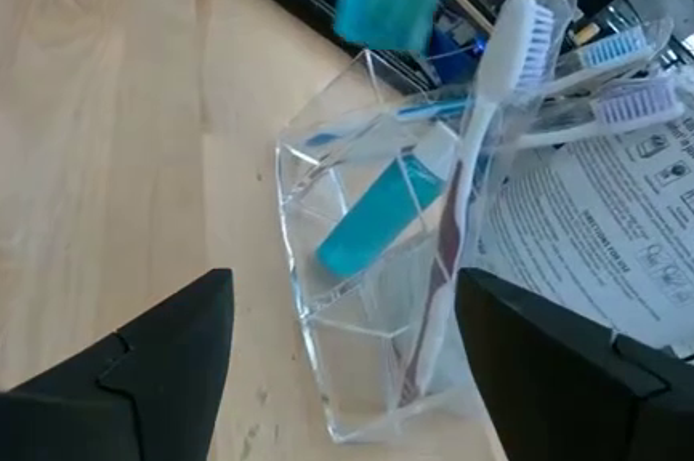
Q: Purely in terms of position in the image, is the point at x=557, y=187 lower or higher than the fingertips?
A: higher
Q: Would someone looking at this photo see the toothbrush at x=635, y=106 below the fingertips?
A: nope
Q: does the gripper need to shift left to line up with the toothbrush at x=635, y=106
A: nope
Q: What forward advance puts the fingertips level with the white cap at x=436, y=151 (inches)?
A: 5.5 in
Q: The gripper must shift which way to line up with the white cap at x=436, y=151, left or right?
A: right
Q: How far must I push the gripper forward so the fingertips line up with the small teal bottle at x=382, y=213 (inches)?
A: 5.5 in
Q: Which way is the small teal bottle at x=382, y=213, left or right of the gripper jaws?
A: right
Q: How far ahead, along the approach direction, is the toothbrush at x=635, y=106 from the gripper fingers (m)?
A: 0.121 m
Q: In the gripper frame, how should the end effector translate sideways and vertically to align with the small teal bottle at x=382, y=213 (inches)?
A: right 1.3 in, down 1.6 in
